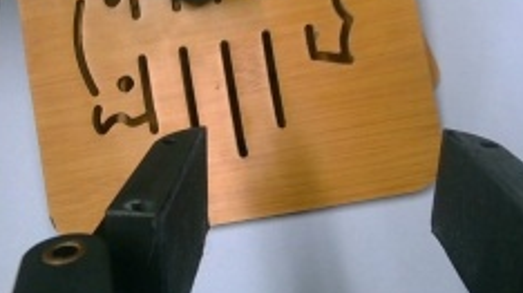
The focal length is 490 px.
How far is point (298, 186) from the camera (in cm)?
16.6
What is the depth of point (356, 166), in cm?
16.5
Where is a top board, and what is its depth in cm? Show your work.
Location: (293, 65)
Opposite edges: (29, 67), (416, 7)
Apparent size = sqrt((416 - 29)**2 + (67 - 7)**2) = 392 px
Actual size ~ 14.0 cm
Distance from the camera = focal length * actual size / apparent size = 490 * 14.0 / 392 = 17.5 cm
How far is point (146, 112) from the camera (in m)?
0.17
